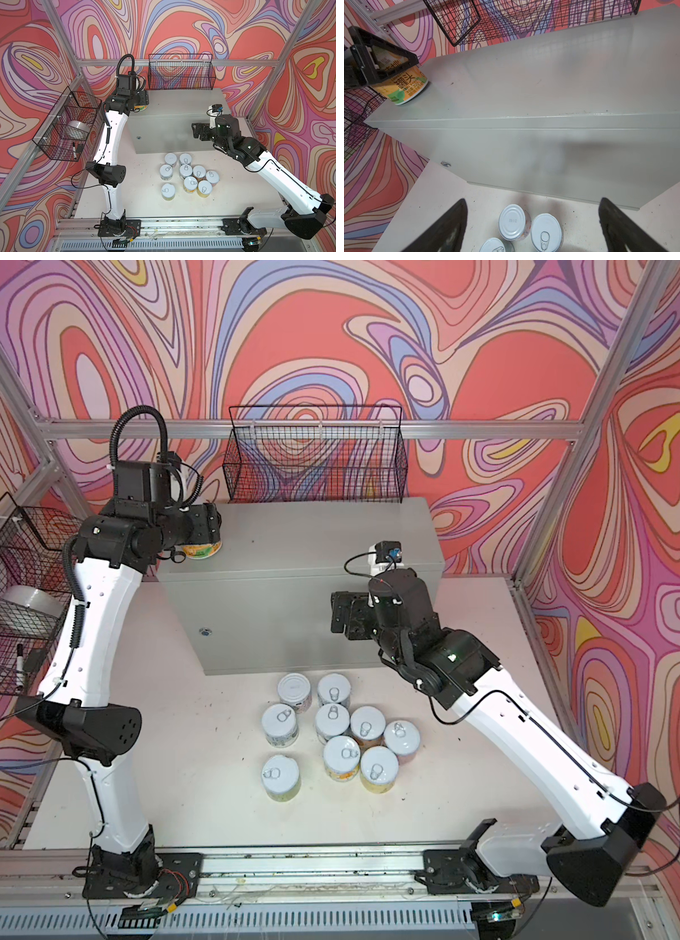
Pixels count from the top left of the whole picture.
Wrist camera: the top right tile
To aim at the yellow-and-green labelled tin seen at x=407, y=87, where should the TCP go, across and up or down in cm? Needs 21.9 cm left and 3.0 cm up to point at the yellow-and-green labelled tin seen at x=407, y=87.
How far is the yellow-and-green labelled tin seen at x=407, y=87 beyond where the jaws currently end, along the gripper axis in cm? Roughly 19.8 cm ahead of the tips.
